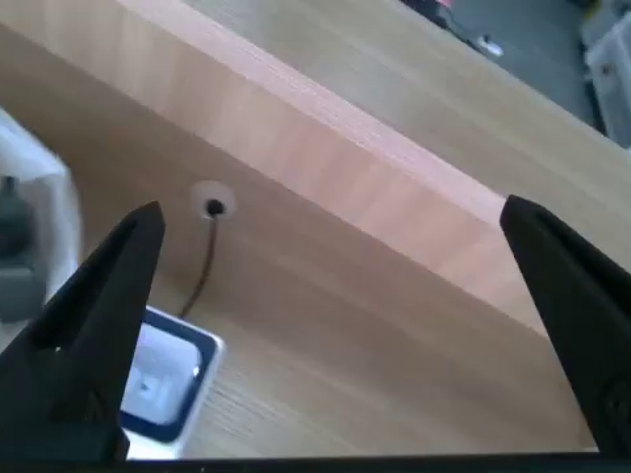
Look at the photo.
Has point <621, 347> got more than 13 centimeters of space between it and the camera? Answer yes or no.
Answer:
No
Where along the depth axis is point <581, 325>, counting from the camera? A rough figure will do.
Answer:
Somewhere near 9 centimeters.
Is point <130, 264> or point <47, 389> the nearer one?
Answer:
Going with point <47, 389>.
Please tell me the depth of point <83, 293> as seen from the camera. A rough figure will do.
Answer:
8 centimeters from the camera.
What is the depth value of point <112, 304>? A rough figure will do.
Answer:
It's roughly 8 centimeters from the lens.
what's the real distance point <112, 304> to point <621, 347>
A rough figure will do.
Answer:
Estimated: 9 centimeters.
